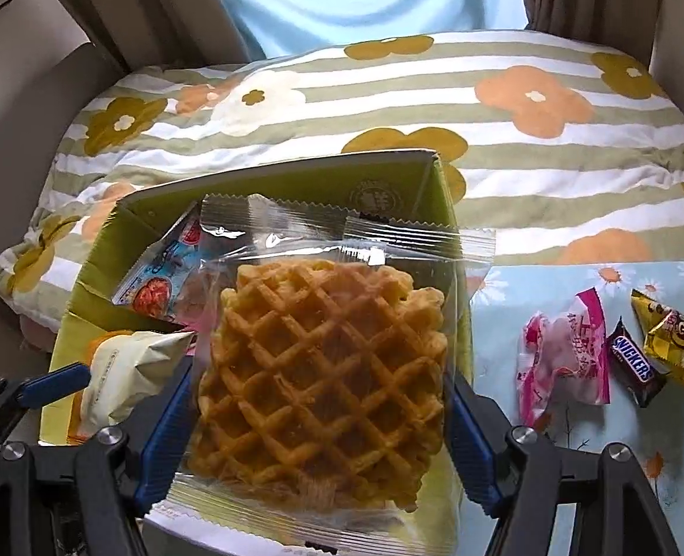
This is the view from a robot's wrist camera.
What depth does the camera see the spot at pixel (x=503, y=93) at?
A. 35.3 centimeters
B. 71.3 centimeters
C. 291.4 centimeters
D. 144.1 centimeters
B. 71.3 centimeters
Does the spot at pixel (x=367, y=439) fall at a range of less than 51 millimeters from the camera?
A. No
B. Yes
A. No
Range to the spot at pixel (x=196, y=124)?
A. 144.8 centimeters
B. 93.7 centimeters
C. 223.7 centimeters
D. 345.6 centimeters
B. 93.7 centimeters
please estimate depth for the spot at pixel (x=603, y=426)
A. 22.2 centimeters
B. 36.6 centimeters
A. 22.2 centimeters
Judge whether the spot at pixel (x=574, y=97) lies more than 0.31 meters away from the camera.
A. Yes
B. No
A. Yes
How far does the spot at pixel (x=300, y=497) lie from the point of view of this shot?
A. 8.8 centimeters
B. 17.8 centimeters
A. 8.8 centimeters
